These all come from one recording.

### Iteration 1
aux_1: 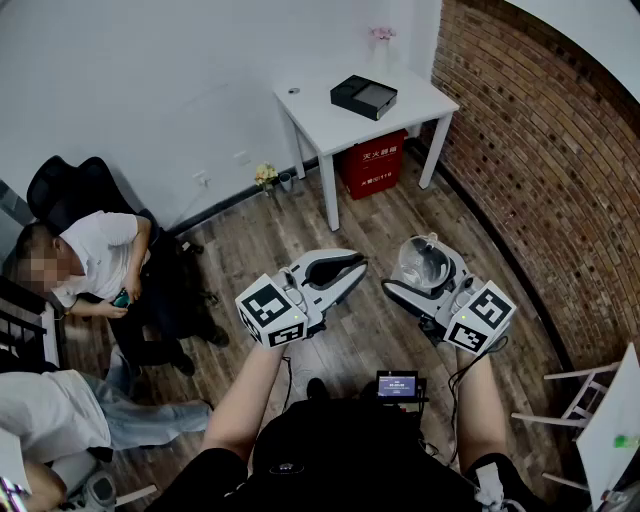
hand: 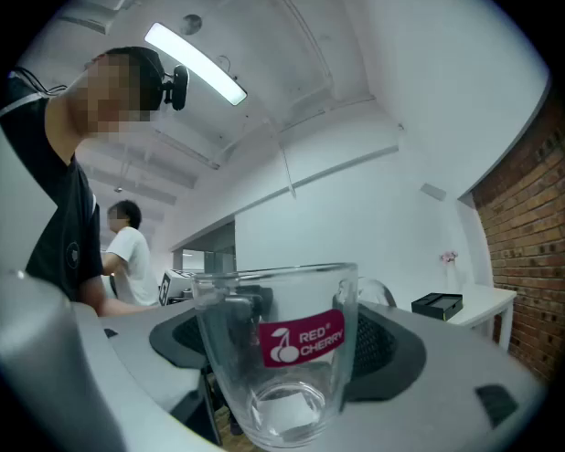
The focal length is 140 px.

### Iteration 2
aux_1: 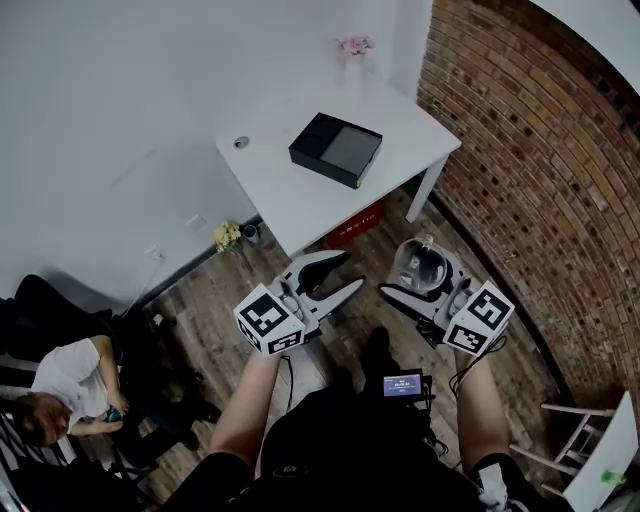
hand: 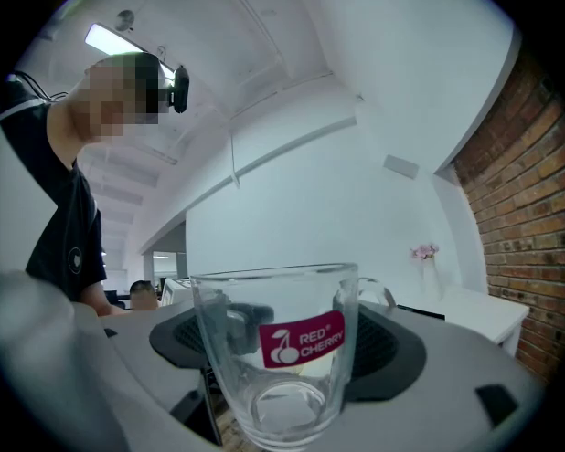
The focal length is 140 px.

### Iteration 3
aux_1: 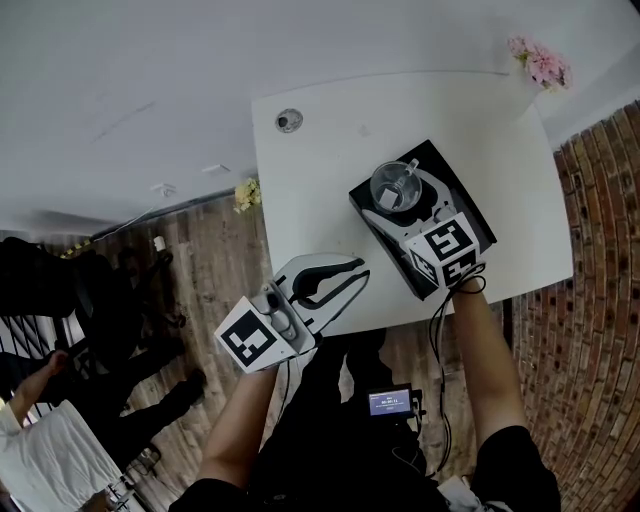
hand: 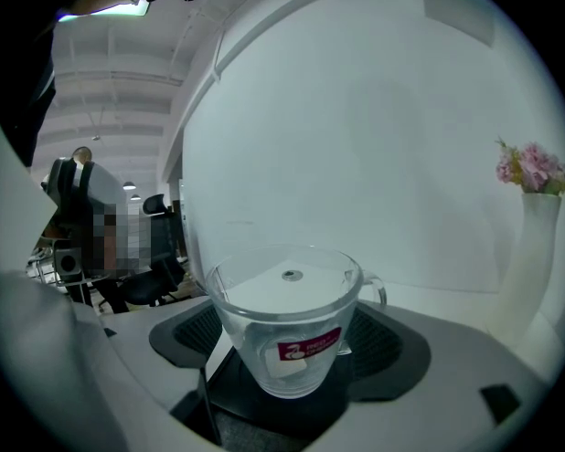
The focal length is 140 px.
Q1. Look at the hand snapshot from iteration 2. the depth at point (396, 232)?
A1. 2.4 feet

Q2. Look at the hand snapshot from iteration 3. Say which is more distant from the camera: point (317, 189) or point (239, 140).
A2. point (239, 140)

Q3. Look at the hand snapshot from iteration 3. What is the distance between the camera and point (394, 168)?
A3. 0.9 feet

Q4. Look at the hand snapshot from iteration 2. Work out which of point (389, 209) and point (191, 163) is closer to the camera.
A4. point (389, 209)

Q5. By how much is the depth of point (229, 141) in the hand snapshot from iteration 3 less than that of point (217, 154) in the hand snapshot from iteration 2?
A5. 2.9 feet

